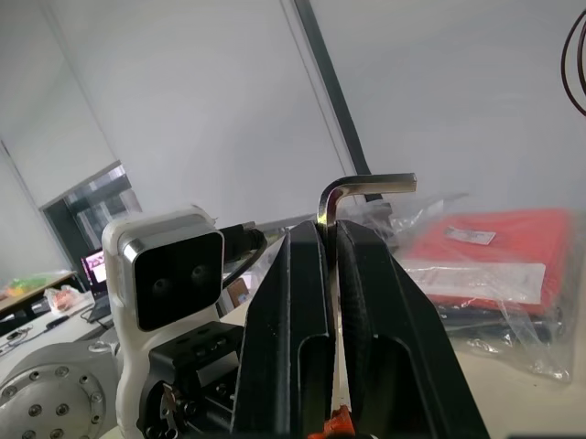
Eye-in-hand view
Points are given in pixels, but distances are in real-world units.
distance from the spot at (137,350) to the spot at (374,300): 5 inches
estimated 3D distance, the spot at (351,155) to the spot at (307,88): 9 inches
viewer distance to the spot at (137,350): 6 inches
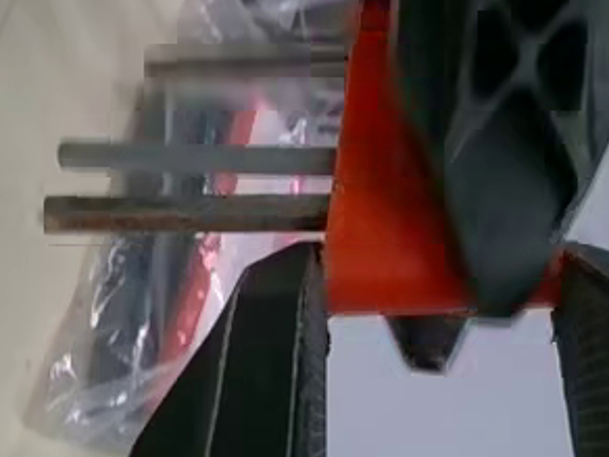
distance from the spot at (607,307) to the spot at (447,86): 1 inch
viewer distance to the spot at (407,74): 4 inches
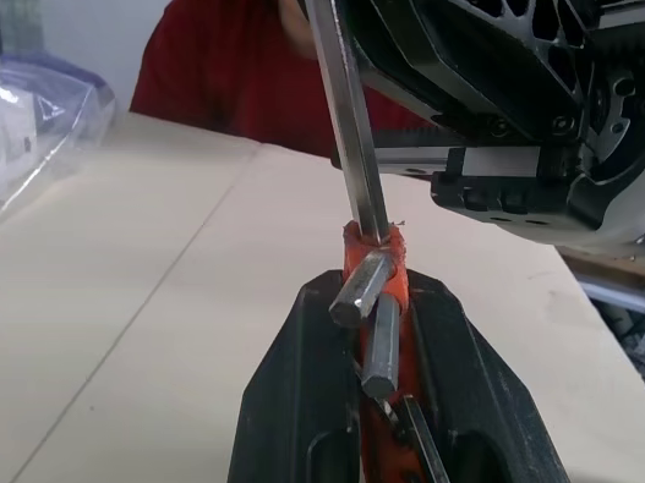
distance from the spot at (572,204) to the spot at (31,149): 17 inches
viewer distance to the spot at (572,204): 4 inches
